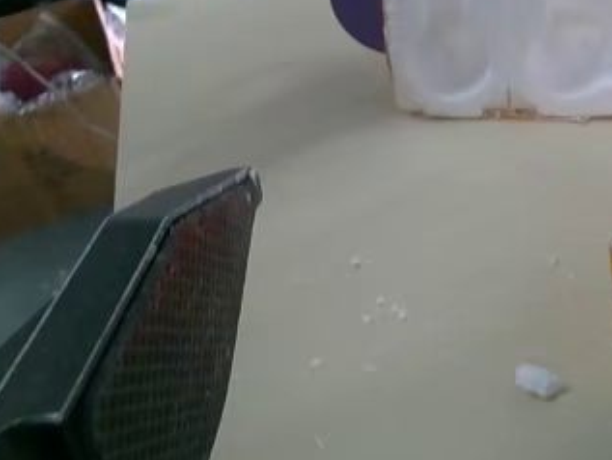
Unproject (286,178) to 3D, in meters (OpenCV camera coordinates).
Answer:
(-0.013, -0.038, 0.560)

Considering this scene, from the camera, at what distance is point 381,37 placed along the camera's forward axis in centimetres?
57.9

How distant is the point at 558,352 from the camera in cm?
40.1

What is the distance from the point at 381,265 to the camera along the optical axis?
475mm

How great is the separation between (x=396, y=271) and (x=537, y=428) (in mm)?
134

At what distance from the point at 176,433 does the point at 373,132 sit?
52.2 centimetres

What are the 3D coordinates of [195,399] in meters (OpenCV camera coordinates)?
(-0.011, 0.017, 0.081)

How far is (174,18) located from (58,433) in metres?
0.775

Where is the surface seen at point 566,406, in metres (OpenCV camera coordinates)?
(0.131, 0.089, 0.377)

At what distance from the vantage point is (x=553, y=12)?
49.9cm

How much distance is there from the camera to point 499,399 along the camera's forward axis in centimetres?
38.8

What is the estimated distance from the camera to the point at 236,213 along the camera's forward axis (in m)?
0.095

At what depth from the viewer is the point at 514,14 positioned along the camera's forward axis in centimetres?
50.7

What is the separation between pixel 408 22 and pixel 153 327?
1.617ft

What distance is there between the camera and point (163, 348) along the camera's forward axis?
0.073 m

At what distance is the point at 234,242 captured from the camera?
9.3 centimetres

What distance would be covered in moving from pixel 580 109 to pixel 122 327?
531 millimetres
